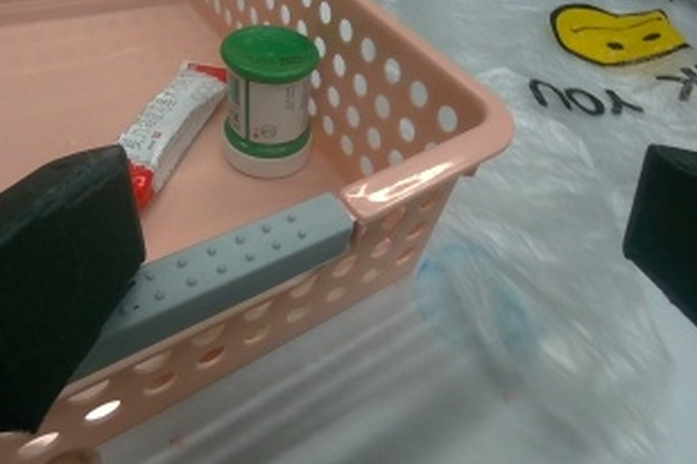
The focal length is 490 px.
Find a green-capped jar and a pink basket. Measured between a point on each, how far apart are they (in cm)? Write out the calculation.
Green-capped jar: at (270, 55), depth ≈ 19.8 cm
Pink basket: at (48, 16), depth ≈ 28.5 cm
Offset across the image ≈ 15.4 cm
Depth offset = 28.5 − 19.8 = 8.7 cm
Distance = √(offset across the image² + depth offset²) = √(15.4² + 8.7²) = 17.7 cm
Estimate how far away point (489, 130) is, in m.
0.140
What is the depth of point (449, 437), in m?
0.162
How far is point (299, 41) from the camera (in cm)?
20.7
